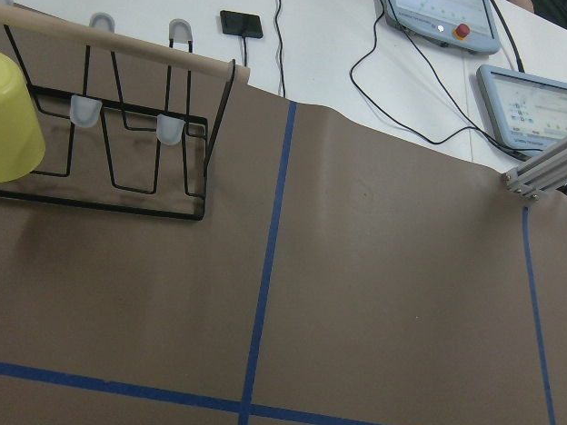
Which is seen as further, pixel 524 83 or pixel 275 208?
pixel 524 83

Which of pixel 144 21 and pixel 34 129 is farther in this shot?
pixel 144 21

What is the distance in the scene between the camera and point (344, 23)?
87.8 centimetres

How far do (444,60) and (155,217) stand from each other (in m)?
0.768

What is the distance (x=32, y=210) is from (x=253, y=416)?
303mm

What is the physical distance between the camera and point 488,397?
0.512 m

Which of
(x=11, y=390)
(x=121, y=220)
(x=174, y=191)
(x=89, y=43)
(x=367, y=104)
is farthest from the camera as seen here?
(x=367, y=104)

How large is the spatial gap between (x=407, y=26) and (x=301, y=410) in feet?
2.615

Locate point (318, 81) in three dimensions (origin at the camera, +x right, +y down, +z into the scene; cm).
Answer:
(6.5, -24.3, 78.2)

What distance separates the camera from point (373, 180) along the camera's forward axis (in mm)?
587

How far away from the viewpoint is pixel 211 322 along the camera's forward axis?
17.27 inches

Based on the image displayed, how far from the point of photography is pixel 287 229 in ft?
1.681

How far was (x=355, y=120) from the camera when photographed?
2.540 feet

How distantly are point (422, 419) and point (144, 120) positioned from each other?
1.544ft

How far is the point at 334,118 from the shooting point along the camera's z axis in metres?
0.604

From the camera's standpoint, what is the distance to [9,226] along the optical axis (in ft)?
1.350

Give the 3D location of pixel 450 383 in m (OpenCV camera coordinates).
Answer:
(0.200, 0.205, 0.502)

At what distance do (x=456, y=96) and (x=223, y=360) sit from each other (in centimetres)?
75.1

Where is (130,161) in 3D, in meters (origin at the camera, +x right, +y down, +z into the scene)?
(-0.172, -0.058, 0.476)

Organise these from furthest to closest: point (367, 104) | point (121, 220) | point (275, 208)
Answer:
1. point (367, 104)
2. point (275, 208)
3. point (121, 220)

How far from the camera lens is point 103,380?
0.387 metres

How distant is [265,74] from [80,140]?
1.227ft

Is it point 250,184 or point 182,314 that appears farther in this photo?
point 250,184
